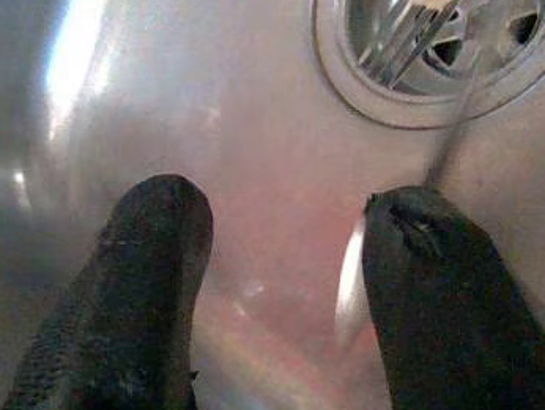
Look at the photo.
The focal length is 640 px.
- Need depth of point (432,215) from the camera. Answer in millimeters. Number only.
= 85
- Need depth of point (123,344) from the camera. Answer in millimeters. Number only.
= 63
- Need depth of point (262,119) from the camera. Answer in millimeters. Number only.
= 267
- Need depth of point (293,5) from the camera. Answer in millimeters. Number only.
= 264
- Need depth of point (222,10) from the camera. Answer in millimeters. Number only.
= 277
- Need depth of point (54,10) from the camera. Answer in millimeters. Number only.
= 302
